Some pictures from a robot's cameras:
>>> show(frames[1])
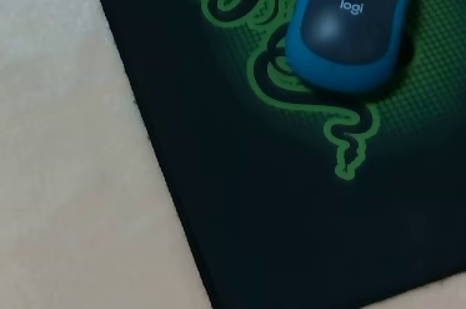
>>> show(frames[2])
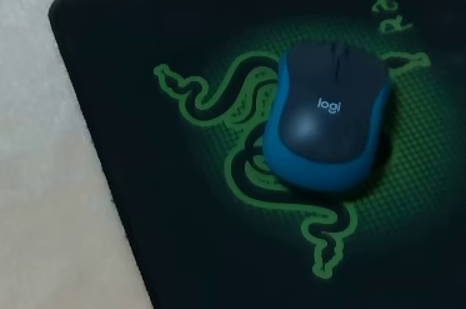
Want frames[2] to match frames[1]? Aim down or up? down
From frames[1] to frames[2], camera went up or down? up
